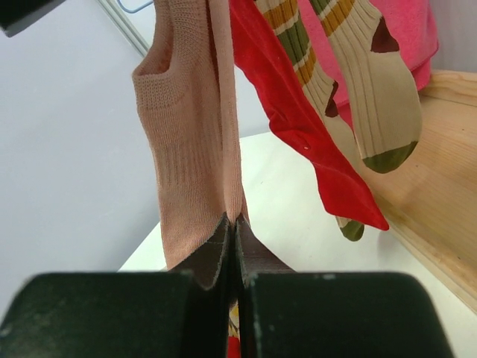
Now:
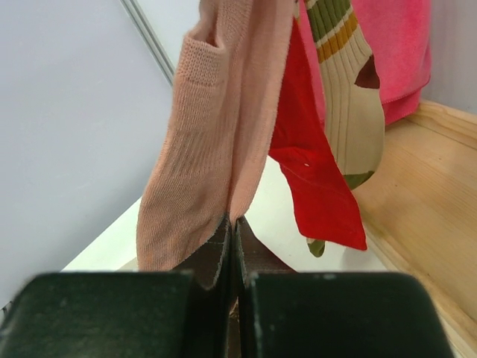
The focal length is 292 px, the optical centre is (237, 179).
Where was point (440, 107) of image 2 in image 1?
[454, 74]
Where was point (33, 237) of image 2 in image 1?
[68, 266]
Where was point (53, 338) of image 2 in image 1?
on the gripper
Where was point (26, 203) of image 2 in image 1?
[57, 234]
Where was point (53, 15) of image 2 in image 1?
[62, 55]
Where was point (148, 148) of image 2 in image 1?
hidden
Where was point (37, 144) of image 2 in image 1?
[61, 177]
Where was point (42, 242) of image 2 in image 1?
[76, 269]
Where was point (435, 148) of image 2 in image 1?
[456, 119]
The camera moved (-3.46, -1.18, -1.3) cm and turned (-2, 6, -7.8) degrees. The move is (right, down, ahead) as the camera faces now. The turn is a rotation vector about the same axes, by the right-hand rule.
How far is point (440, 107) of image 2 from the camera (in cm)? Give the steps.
In image 1: (454, 74)
Lens distortion: small
With the camera's turn undone = (454, 74) rotated by (2, -6, 7.8) degrees = (424, 97)
Parallax in x = 424 − 440 = -16 px
Pixels from centre = 424 − 237 = 187 px
Depth = (focal length × move right − pixels from centre × move ahead) / parallax = (292 × (-3.46) − 187 × (-1.3)) / (-16) = (-1010.32 − (-243.1)) / (-16) = -767.22 / (-16) = 48.0 cm
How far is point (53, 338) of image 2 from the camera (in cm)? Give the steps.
In image 1: it moves with the camera, so can't triangulate
Depth by eye ≈ 3.0 cm
